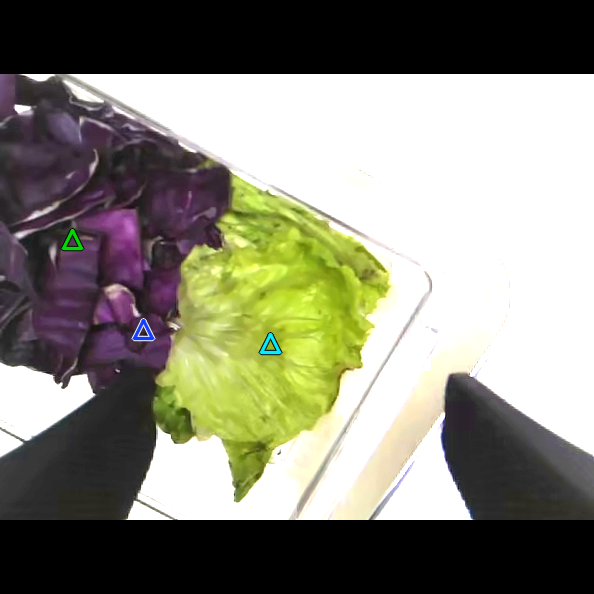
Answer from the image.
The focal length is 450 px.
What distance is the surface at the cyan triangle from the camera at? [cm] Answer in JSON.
{"estimate_cm": 18.3}
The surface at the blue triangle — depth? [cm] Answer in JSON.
{"estimate_cm": 20.5}
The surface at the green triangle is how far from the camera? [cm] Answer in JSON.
{"estimate_cm": 18.0}
